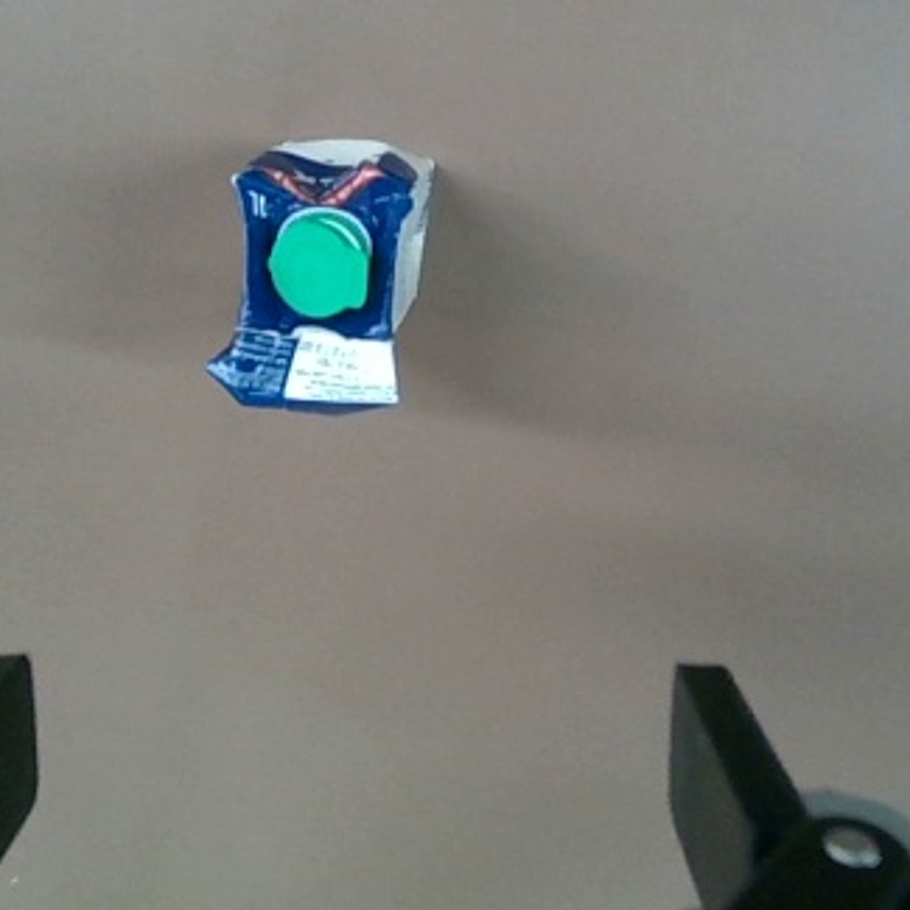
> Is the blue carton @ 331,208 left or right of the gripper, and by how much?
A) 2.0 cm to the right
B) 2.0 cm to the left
B) 2.0 cm to the left
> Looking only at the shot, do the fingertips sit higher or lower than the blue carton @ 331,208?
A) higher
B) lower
B) lower
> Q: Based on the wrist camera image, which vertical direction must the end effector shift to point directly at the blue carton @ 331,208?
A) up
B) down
A) up
